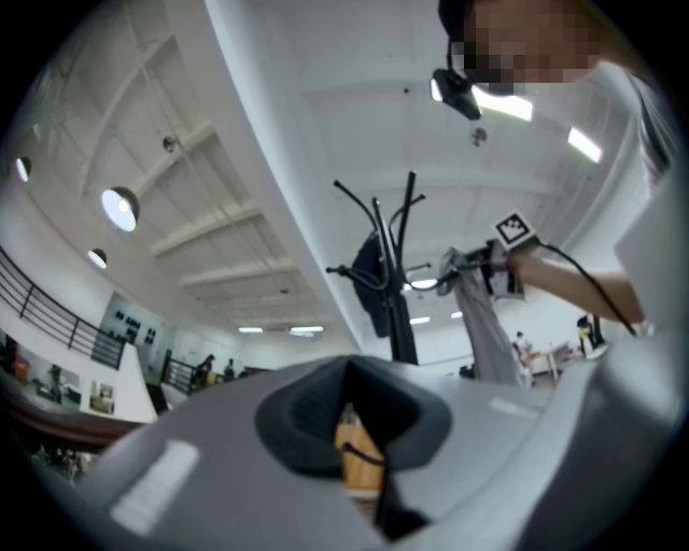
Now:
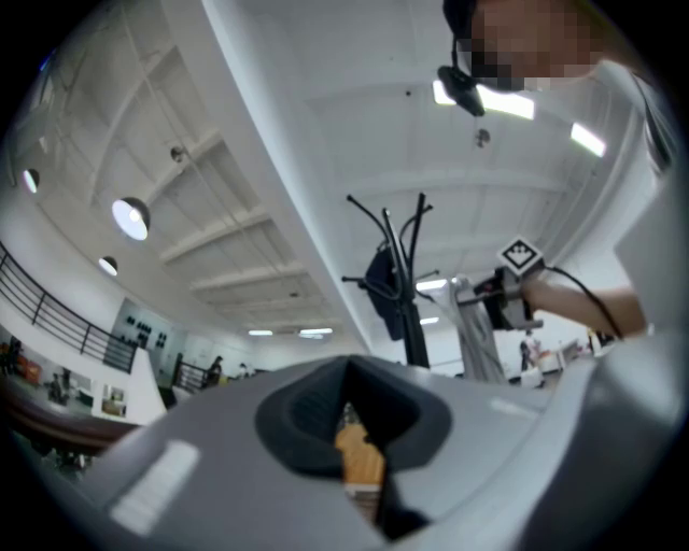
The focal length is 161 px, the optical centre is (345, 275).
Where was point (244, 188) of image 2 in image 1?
[236, 181]
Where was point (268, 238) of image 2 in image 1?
[259, 233]
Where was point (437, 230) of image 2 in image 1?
[430, 229]
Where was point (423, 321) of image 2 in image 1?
[413, 320]
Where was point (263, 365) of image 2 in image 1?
[253, 362]
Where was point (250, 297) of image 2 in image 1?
[240, 293]
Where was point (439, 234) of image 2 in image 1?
[432, 233]
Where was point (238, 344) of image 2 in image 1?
[227, 341]
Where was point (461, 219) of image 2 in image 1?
[454, 218]
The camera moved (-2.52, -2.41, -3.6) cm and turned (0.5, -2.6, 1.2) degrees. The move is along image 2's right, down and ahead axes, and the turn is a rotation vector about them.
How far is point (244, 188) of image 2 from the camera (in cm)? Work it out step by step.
In image 1: (236, 181)
Lens distortion: too large to triangulate
Estimated depth: about 235.9 cm
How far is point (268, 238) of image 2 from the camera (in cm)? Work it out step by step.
In image 1: (259, 233)
Lens distortion: too large to triangulate
Estimated depth: about 318.0 cm
